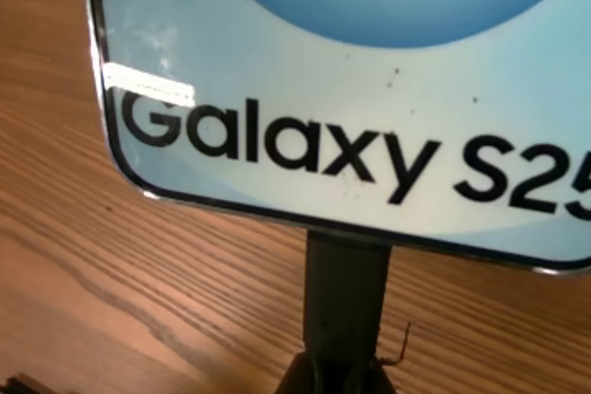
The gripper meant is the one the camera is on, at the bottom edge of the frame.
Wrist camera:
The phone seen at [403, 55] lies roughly 6.0 centimetres from the fingertips.
